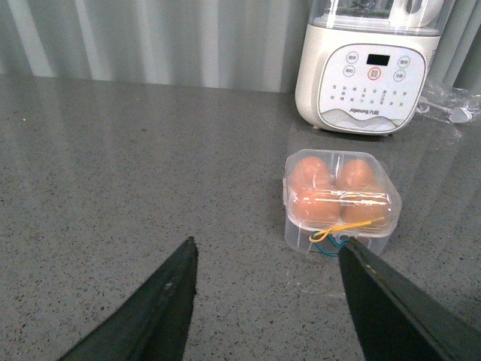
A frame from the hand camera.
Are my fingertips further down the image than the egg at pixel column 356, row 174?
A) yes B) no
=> A
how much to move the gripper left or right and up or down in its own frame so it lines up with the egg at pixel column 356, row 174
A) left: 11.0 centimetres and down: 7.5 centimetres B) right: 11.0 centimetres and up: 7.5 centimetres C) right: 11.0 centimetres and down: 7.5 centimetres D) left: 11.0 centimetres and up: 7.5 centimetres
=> C
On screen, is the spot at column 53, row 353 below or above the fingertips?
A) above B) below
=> B
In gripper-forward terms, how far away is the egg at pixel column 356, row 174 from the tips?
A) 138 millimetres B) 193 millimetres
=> B
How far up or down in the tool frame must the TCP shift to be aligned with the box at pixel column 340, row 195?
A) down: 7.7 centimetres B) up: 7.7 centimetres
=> A
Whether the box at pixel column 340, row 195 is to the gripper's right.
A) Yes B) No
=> A
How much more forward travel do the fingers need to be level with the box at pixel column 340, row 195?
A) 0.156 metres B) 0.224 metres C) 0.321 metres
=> A
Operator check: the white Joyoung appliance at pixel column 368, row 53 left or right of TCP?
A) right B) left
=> A
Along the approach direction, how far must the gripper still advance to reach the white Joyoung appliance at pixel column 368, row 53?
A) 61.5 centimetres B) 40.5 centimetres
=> B
